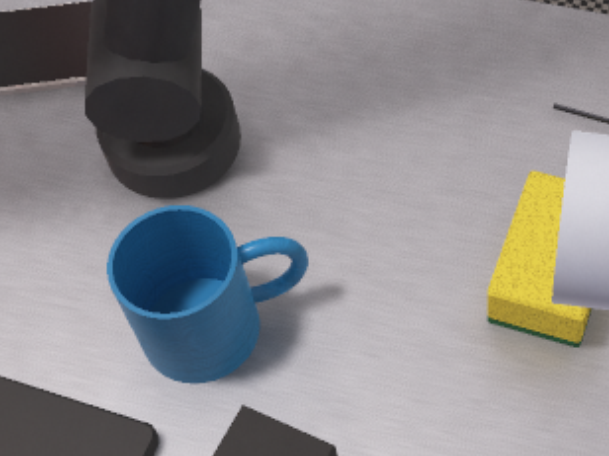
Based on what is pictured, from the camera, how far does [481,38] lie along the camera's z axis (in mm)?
911

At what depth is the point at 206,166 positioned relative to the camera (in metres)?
0.853

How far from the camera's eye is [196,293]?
32.78 inches

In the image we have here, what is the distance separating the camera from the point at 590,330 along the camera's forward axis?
0.793 metres

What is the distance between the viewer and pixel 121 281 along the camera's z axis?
0.772 metres

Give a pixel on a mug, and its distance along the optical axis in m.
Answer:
[180,277], 0.831 m

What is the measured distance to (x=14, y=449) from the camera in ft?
2.584
